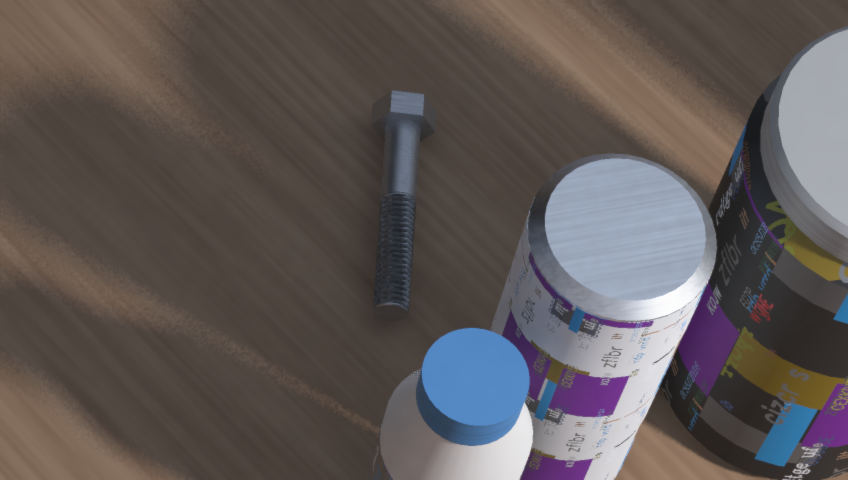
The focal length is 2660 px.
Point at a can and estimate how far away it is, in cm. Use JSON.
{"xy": [602, 305], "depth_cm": 72.0}
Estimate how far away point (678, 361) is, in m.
0.833
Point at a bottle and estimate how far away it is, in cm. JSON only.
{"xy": [458, 414], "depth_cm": 72.5}
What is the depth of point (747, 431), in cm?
82.2
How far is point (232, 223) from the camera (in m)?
0.869
